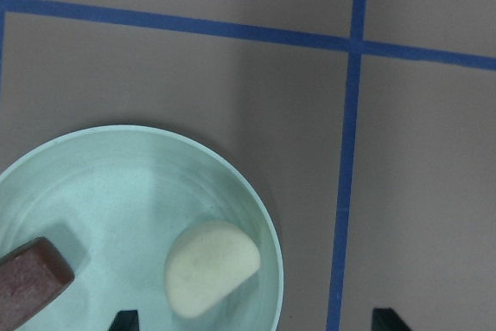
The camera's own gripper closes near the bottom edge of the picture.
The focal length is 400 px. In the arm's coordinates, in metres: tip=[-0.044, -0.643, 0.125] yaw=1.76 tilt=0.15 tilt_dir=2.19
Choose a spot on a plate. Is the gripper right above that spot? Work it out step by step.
Plate: pixel (112, 193)
Where the gripper would land: (225, 270)
Error right in the image ≈ -0.069 m
Error up in the image ≈ 0.044 m
Image right, in the arm's axes = (cos(yaw), sin(yaw)) = (cos(1.76), sin(1.76)) = (-0.188, 0.982)
Image up, in the arm's axes = (-sin(yaw), cos(yaw)) = (-0.982, -0.188)
Move = error right × image right + error up × image up = -0.069 × (-0.188, 0.982) + 0.044 × (-0.982, -0.188) = (-0.030, -0.076) m
Goal = tip + move = (-0.044, -0.643) + (-0.030, -0.076) = (-0.074, -0.719) m
Length of the move = √((-0.030)² + (-0.076)²) = 0.082 m
Lined up (within 0.02 m)? 0.082 ≥ 0.02, so no
